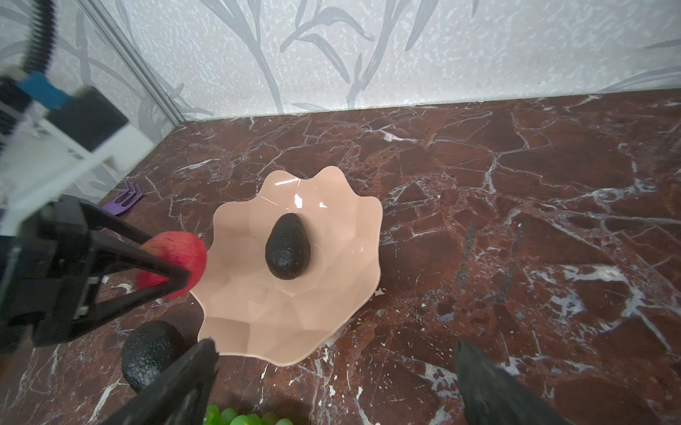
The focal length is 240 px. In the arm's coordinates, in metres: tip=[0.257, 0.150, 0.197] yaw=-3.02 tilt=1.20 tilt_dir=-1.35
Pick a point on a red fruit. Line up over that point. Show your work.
Red fruit: pixel (176, 247)
Where the gripper would land: (380, 402)
Offset right in the picture ≈ -0.154 m
Offset up in the picture ≈ 0.099 m
Picture right, in the arm's axes = (cos(yaw), sin(yaw)) = (cos(-3.02), sin(-3.02)) = (-0.993, -0.121)
Picture up, in the arm's axes = (-sin(yaw), cos(yaw)) = (0.121, -0.993)
Move = offset right × picture right + offset up × picture up = -0.154 × (-0.993, -0.121) + 0.099 × (0.121, -0.993) = (0.165, -0.080) m
New position = tip + move = (0.257, 0.150) + (0.165, -0.080) = (0.422, 0.070) m
Length of the move = √(0.165² + (-0.080)²) = 0.183 m
Lined up already (within 0.02 m)? 0.183 ≥ 0.02, so no
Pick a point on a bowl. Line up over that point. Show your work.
Bowl: pixel (270, 319)
Where the gripper would land: (380, 402)
Offset right in the picture ≈ -0.117 m
Offset up in the picture ≈ 0.077 m
Picture right, in the arm's axes = (cos(yaw), sin(yaw)) = (cos(-3.02), sin(-3.02)) = (-0.993, -0.121)
Picture up, in the arm's axes = (-sin(yaw), cos(yaw)) = (0.121, -0.993)
Move = offset right × picture right + offset up × picture up = -0.117 × (-0.993, -0.121) + 0.077 × (0.121, -0.993) = (0.125, -0.062) m
New position = tip + move = (0.257, 0.150) + (0.125, -0.062) = (0.382, 0.088) m
Length of the move = √(0.125² + (-0.062)²) = 0.140 m
Lined up already (within 0.02 m)? 0.140 ≥ 0.02, so no
